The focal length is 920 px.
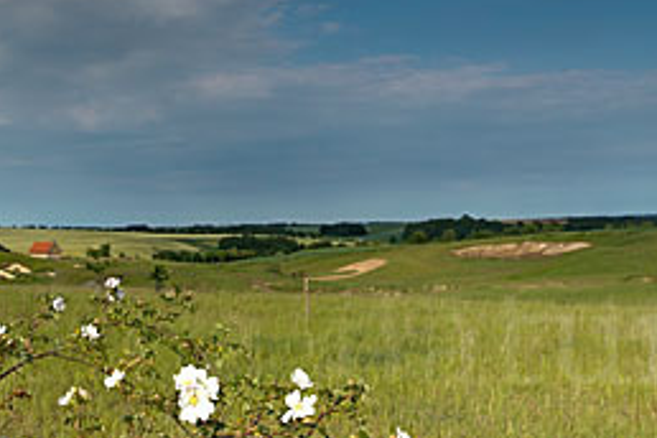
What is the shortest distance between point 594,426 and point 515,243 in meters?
39.6

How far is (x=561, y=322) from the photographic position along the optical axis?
15.7 meters

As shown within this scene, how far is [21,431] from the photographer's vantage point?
7612 millimetres

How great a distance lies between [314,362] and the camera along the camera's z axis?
11.5 m

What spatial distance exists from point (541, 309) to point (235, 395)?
15.8 m

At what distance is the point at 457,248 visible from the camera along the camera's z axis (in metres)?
47.7

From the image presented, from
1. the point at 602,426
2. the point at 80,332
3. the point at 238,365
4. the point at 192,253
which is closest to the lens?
the point at 80,332

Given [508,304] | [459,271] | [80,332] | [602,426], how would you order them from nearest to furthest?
[80,332] → [602,426] → [508,304] → [459,271]

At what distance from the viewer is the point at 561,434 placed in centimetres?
815

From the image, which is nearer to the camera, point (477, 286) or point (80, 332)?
point (80, 332)

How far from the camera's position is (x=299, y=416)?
3529 mm

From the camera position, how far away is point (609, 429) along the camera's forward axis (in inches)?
326

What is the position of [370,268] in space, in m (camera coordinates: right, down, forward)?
(1.89, 2.33, 45.29)

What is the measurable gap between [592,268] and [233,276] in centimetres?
1423

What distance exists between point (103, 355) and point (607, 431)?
533 cm

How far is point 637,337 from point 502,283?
20.5 meters

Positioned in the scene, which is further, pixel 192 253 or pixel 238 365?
pixel 192 253

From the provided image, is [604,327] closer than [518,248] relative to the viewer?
Yes

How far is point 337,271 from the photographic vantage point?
44.2m

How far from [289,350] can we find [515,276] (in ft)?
87.3

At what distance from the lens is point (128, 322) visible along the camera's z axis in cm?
437

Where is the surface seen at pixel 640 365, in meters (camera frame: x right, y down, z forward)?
(3.67, 1.72, 11.81)

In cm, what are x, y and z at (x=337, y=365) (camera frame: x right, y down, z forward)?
(7, 175, 1139)
